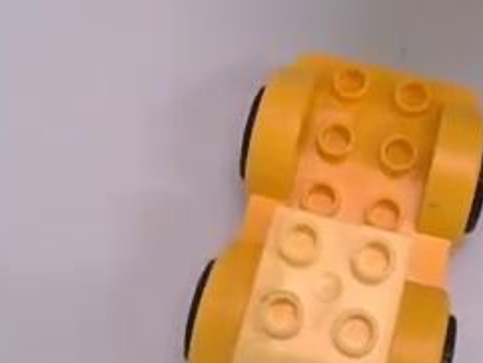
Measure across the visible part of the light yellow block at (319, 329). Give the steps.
True size ≈ 3.1 cm
Endpoints: (246, 312), (390, 346)
Size in pixels = √((390 - 246)² + (346 - 312)²) = 148 px
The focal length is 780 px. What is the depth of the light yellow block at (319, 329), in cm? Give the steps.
Depth = focal length × true size / size in pixels = 780 × 3.1 / 148 = 16.3 cm
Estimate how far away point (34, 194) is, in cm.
21.2
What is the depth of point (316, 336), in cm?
16.4
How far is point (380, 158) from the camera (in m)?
0.191
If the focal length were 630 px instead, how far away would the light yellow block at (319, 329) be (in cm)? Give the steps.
Depth = focal length × true size / size in pixels = 630 × 3.1 / 148 = 13.2 cm
